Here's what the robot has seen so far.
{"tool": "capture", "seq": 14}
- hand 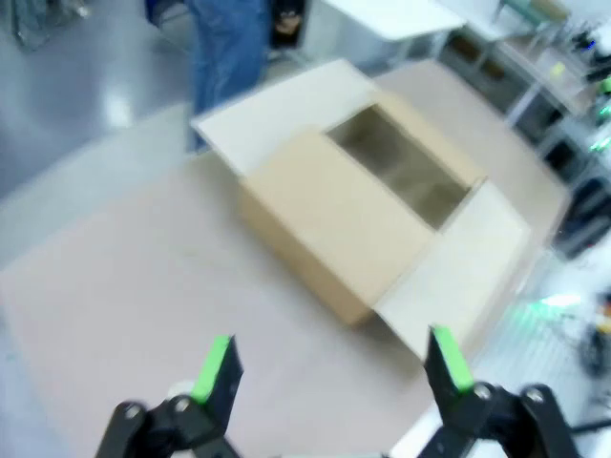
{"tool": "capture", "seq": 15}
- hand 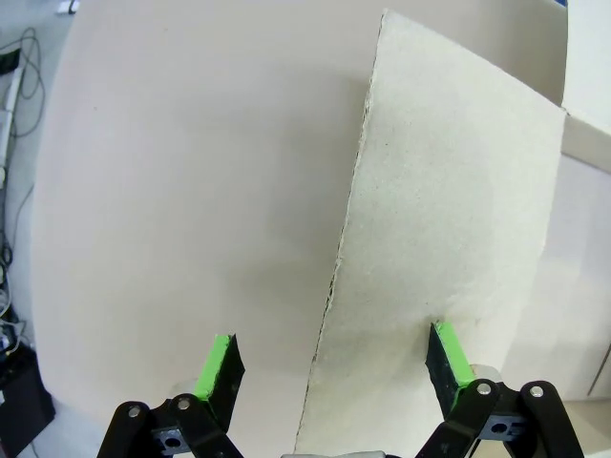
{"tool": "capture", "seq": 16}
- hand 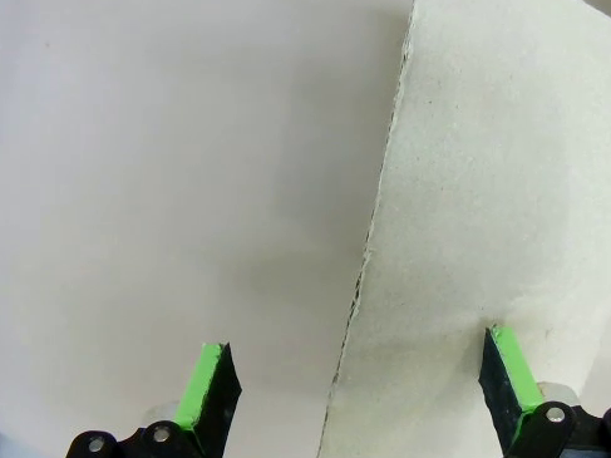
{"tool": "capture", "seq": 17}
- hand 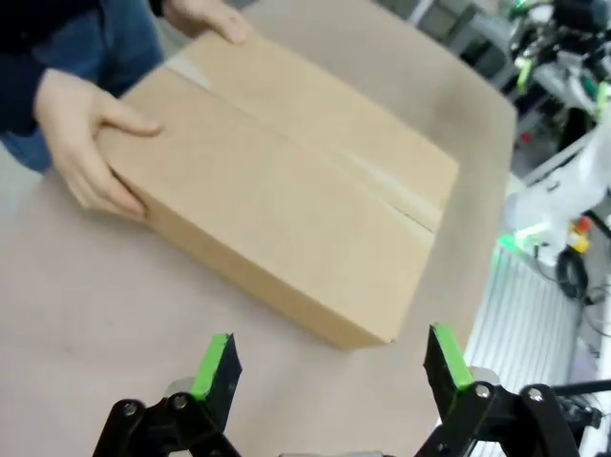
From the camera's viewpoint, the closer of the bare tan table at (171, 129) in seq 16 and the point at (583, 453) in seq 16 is the point at (583, 453) in seq 16.
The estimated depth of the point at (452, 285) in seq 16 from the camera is 13 cm.
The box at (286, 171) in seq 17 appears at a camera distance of 33 cm.
